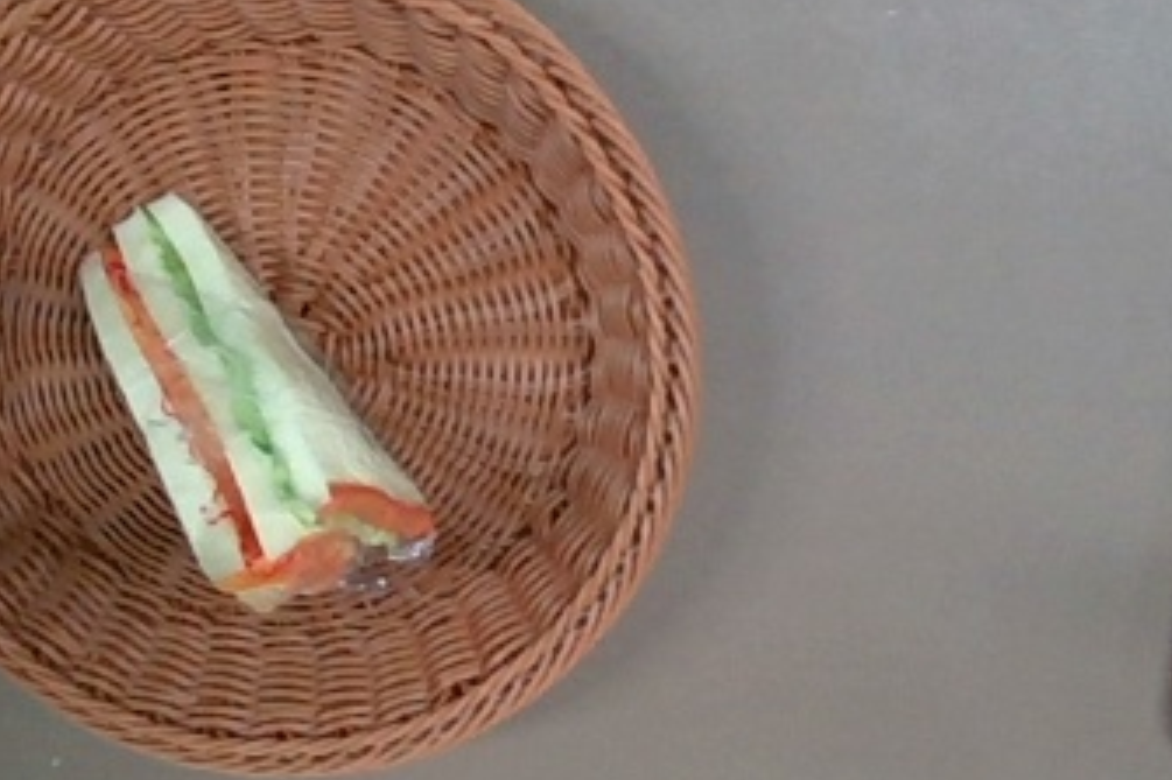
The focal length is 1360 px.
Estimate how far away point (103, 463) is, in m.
0.505
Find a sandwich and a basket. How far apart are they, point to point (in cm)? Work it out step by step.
Sandwich: pixel (246, 410), depth ≈ 41.1 cm
Basket: pixel (561, 204), depth ≈ 47.2 cm
Difference in the image plane ≈ 12.0 cm
Depth difference = 47.2 - 41.1 = 6.1 cm
Straight-line distance = sqrt(difference in the image plane^2 + depth difference^2) = sqrt(12.0^2 + 6.1^2) = 13.5 cm
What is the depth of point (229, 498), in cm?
39.8
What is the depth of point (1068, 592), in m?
0.510
